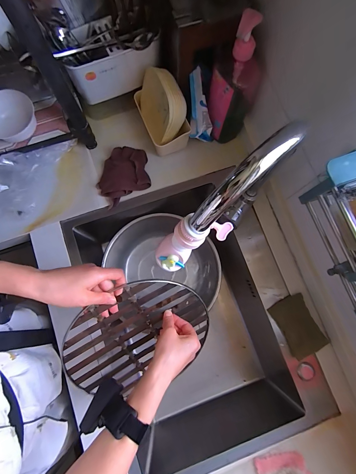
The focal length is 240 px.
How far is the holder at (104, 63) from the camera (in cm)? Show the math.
Endpoints: (61, 60), (158, 60)
Real size ≈ 20.7 cm
Size in pixels = 158 - 61 = 97 px
Depth = focal length × real size / size in pixels = 240 × 20.7 / 97 = 51.2 cm
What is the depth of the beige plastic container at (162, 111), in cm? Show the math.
Endpoints: (147, 69), (180, 150)
Real size ≈ 20.0 cm
Size in pixels = √((180 - 147)² + (150 - 69)²) = 87 px
Depth = focal length × real size / size in pixels = 240 × 20.0 / 87 = 55.2 cm
